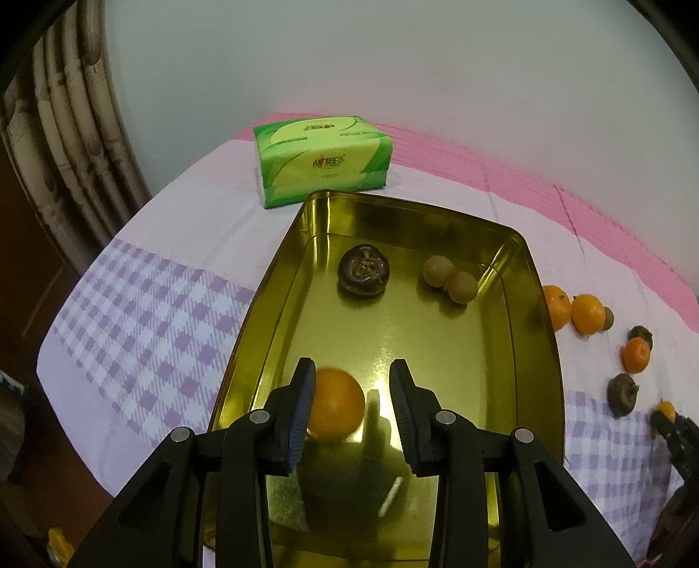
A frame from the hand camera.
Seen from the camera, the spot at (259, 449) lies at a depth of 64 mm.
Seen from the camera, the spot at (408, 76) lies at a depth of 323 mm.
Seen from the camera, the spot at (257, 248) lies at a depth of 219 mm.
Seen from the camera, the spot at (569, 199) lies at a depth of 335 mm.
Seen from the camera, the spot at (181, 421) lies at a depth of 134 mm.
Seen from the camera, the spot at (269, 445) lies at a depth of 66 mm.
